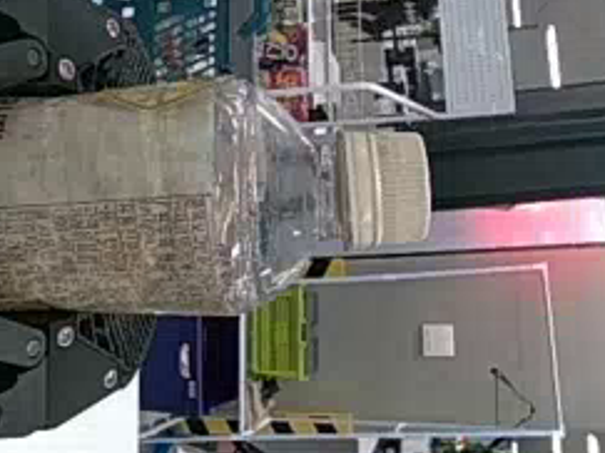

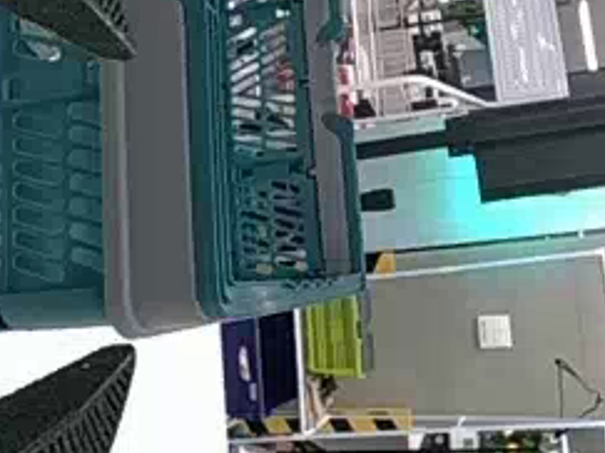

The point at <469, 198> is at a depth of 7.2ft.
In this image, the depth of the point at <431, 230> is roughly 7.4ft.
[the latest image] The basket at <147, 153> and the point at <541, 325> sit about 6.9ft from each other.
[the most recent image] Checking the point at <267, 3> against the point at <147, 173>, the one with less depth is the point at <147, 173>.
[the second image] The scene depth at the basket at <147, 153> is 0.9ft.
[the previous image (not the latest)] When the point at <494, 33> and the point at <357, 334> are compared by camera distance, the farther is the point at <357, 334>.
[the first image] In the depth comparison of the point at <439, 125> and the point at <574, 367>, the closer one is the point at <439, 125>.
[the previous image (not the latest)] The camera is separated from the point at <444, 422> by 7.0ft.
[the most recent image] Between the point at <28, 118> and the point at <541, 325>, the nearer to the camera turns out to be the point at <28, 118>.
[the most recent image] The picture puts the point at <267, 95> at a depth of 1.9ft.
